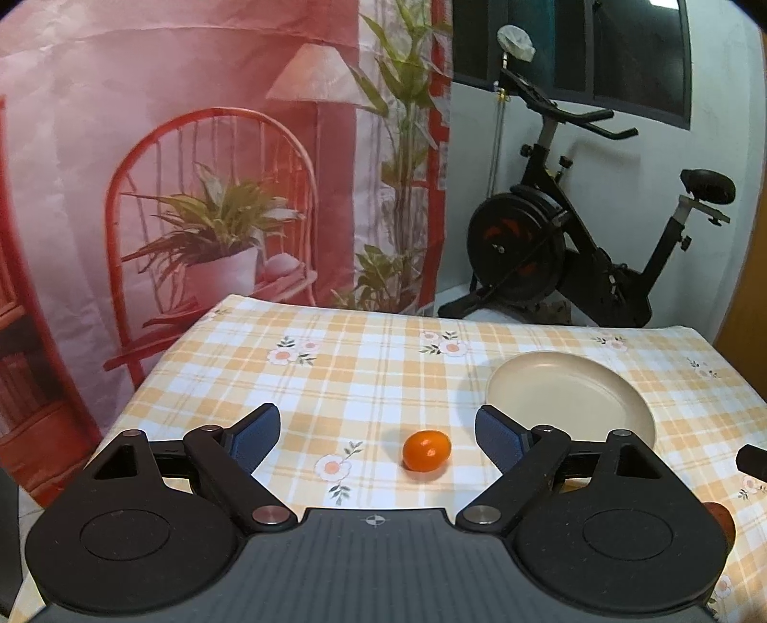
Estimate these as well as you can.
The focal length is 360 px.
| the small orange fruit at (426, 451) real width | 1.6 inches. |
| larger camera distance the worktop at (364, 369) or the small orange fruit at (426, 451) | The worktop. |
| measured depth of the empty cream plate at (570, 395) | 14.0 inches. |
